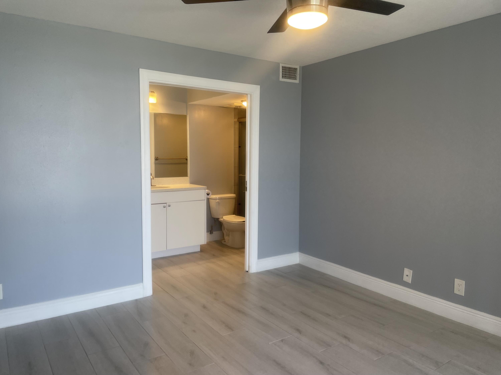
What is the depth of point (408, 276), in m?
3.502
